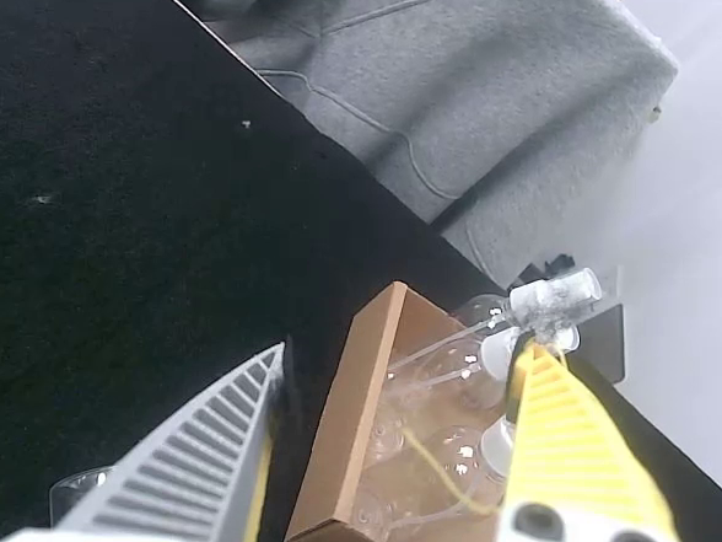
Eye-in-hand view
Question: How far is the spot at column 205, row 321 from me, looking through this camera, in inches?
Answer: 12.5 in

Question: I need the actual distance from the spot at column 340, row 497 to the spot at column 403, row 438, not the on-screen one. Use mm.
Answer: 112 mm

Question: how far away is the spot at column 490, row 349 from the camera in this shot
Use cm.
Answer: 26.5 cm

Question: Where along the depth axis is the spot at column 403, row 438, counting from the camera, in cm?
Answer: 35.1 cm

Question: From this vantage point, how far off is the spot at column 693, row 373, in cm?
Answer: 117.2 cm

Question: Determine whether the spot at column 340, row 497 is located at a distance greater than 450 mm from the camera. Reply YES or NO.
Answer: NO

